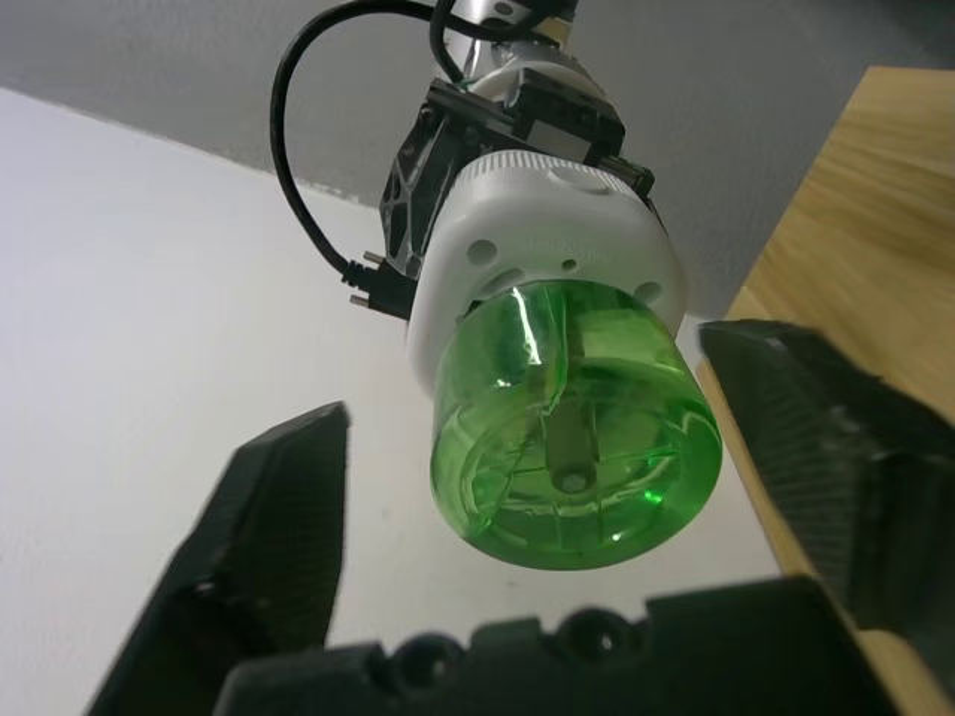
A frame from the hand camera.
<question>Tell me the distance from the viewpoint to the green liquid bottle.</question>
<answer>10.5 centimeters</answer>
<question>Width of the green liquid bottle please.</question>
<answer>5.2 centimeters</answer>
